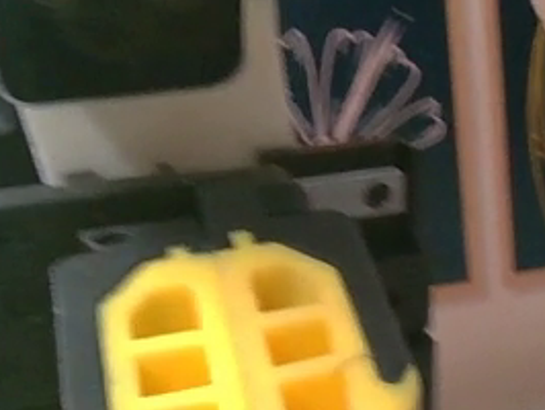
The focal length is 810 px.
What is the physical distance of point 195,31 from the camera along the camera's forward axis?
0.136m

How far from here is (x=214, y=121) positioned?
0.541ft

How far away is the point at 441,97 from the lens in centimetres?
71.7

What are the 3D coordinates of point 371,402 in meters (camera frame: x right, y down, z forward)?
(0.014, 0.028, 0.113)

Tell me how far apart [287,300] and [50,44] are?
0.054 metres

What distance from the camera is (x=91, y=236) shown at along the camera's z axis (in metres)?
0.150

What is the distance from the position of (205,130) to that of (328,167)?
0.087ft

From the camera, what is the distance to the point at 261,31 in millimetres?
159

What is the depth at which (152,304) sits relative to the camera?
130mm

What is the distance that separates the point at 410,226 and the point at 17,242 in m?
0.081

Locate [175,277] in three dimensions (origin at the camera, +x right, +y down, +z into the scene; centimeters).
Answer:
(-1.5, 1.2, 13.2)

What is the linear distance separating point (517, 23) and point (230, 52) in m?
0.627

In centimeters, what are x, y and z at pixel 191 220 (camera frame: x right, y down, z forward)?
(-1.4, 0.3, 15.1)

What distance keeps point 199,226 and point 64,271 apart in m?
0.025

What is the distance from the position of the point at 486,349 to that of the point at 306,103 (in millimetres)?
287

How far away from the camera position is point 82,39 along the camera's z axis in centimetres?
13.2

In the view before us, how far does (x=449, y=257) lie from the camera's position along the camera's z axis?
741mm

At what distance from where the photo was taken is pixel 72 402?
11.4cm
